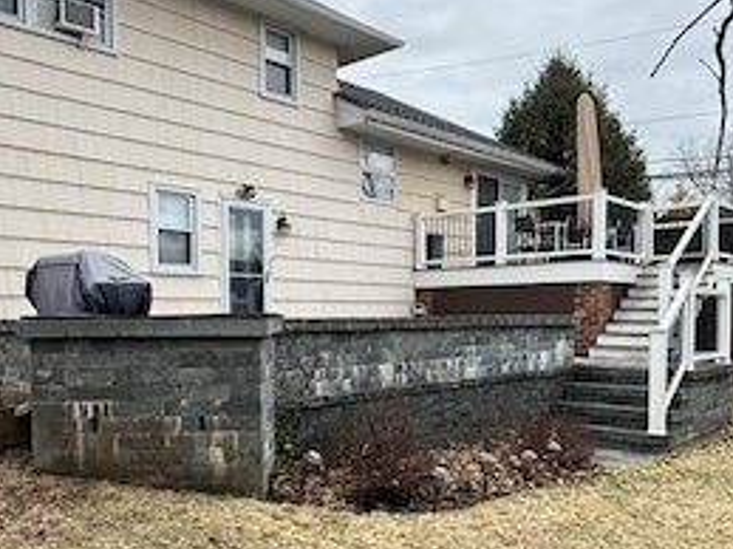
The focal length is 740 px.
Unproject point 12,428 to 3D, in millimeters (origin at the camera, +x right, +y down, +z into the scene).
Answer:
(-2453, 1103, 5228)

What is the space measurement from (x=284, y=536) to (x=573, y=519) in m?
2.12

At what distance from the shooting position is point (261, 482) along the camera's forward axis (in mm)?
4687

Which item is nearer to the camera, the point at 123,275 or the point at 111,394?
the point at 111,394

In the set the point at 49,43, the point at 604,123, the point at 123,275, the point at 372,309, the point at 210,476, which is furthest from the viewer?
the point at 604,123

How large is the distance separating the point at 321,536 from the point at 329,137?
8.33 meters

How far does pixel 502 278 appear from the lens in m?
11.0

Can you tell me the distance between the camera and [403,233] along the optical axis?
12.7 m

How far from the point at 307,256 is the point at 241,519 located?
23.8 ft

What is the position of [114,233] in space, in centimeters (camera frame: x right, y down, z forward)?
(-292, -42, 896)

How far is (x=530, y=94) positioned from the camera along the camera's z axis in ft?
63.4

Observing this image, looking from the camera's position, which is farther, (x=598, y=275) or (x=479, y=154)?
(x=479, y=154)

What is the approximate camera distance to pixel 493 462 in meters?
6.29

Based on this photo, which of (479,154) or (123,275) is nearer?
(123,275)

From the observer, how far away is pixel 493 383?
7523 mm

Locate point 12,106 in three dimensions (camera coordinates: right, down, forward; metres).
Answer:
(-3.66, -1.70, 8.19)

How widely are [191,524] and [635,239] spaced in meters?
10.5

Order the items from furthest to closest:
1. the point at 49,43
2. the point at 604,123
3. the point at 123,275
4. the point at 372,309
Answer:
the point at 604,123 > the point at 372,309 > the point at 49,43 > the point at 123,275

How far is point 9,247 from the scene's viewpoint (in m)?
8.04

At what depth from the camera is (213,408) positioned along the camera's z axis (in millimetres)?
4686

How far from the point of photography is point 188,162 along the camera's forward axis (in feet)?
32.2

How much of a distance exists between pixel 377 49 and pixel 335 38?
854 millimetres

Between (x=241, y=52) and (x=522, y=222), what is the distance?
237 inches
